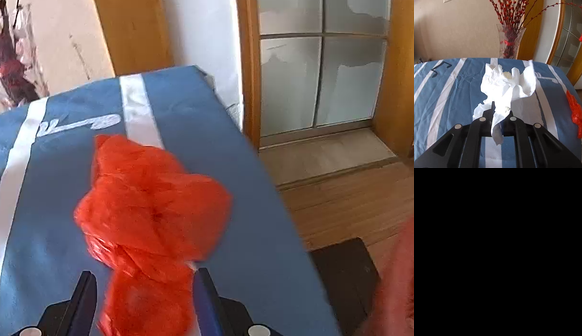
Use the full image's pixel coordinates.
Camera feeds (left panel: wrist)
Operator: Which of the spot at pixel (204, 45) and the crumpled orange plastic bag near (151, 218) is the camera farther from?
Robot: spot at pixel (204, 45)
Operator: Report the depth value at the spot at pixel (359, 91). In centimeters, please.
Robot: 142.4
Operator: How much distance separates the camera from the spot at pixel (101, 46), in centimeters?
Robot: 70.7
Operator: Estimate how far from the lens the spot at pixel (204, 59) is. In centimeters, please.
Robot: 82.3
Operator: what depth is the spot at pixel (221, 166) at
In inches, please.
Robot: 9.2
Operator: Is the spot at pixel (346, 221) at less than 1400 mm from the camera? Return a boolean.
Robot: True
